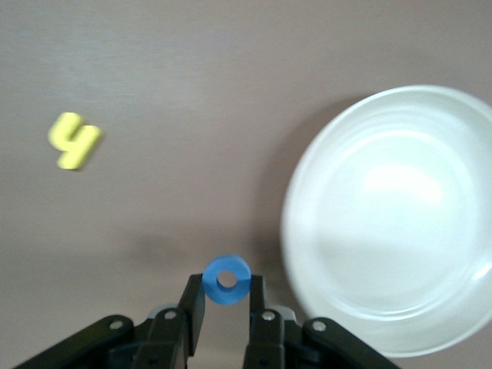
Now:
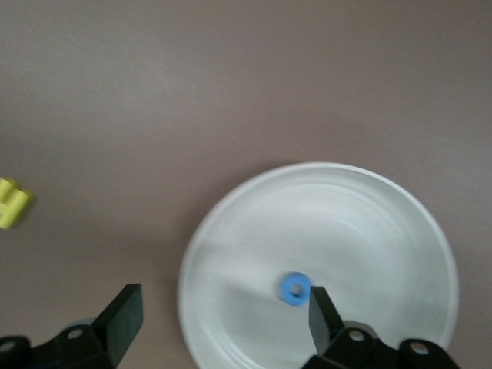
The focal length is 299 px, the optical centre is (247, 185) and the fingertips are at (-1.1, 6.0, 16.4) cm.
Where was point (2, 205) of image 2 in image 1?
[69, 141]
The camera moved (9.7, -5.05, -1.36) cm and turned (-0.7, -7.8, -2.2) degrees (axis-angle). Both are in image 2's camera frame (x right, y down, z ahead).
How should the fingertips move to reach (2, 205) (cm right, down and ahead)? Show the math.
In image 1: (69, 141)
Lens distortion: small
With the camera's turn undone = (69, 141) rotated by (0.7, 7.8, 2.2) degrees = (122, 135)
Disparity in x = 122 − 2 = 120 px
Pixels from centre = 122 − 247 = -125 px
Depth = (focal length × move right − pixels from centre × move ahead) / disparity = (299 × 9.7 − (-125) × (-1.36)) / 120 = (2900.3 − 170) / 120 = 2730.3 / 120 = 22.8 cm
Right of the camera ≈ -19.0 cm
Down from the camera ≈ 1.5 cm
From the fingertips = (right, down, depth) − fingertips = (-19.0, 1.5, 22.8) − (-1.1, 6.0, 16.4) = (-17.9, -4.5, 6.4) cm
Between the fingers? no
